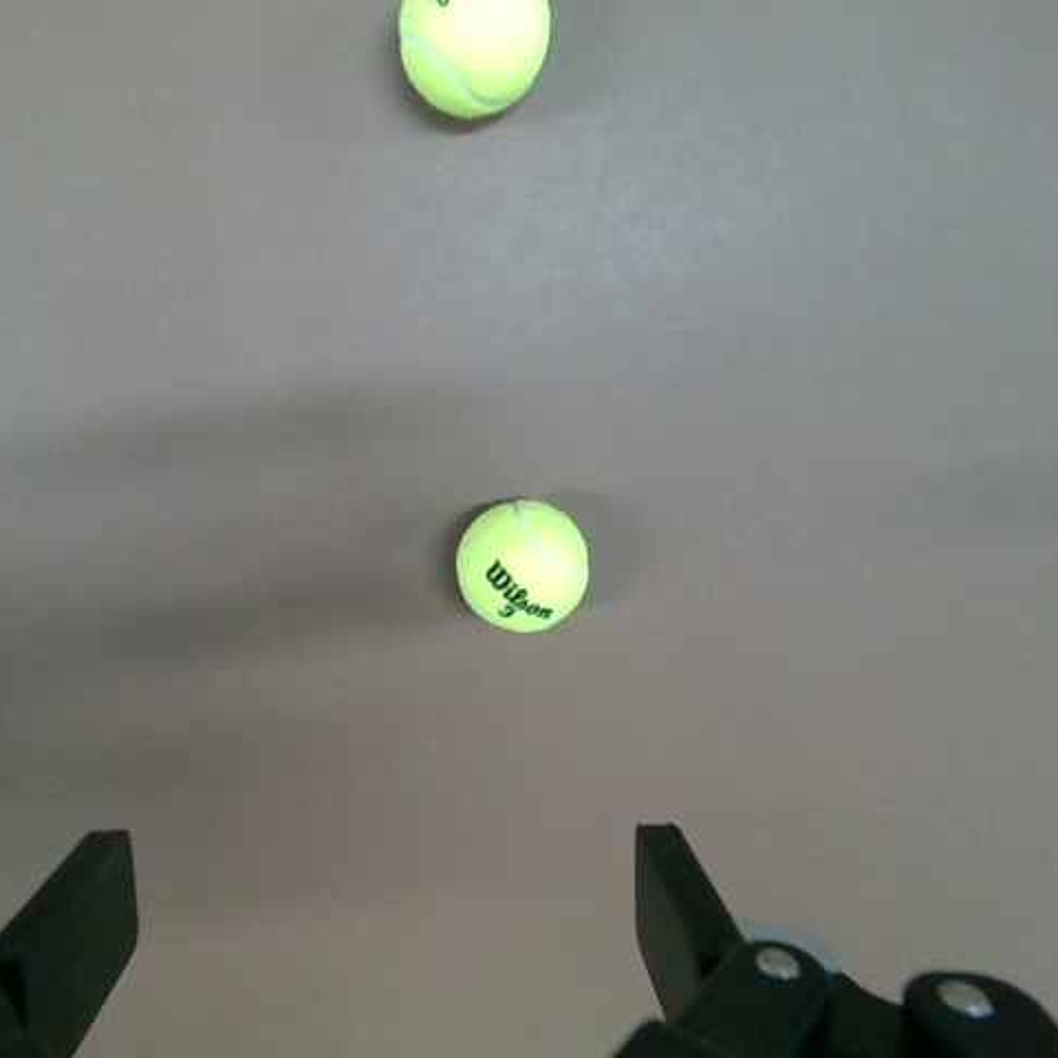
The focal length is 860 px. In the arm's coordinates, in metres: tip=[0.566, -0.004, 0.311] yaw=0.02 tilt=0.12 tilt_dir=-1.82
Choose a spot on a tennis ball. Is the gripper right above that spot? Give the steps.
Tennis ball: at (472, 54)
Spot straight below the gripper: (434, 507)
Gap right in the picture ≈ 0.020 m
Gap up in the picture ≈ 0.211 m
Picture right, in the arm's axes = (cos(yaw), sin(yaw)) = (cos(0.02), sin(0.02)) = (1.000, 0.020)
Picture up, in the arm's axes = (-sin(yaw), cos(yaw)) = (-0.020, 1.000)
Move = gap right * picture right + gap up * picture up = 0.020 * (1.000, 0.020) + 0.211 * (-0.020, 1.000) = (0.016, 0.211) m
New position = tip + move = (0.566, -0.004) + (0.016, 0.211) = (0.582, 0.207) m
Distance to move = sqrt(0.016^2 + 0.211^2) = 0.212 m
Lined up (within 0.02 m)? 0.212 >= 0.02, so no
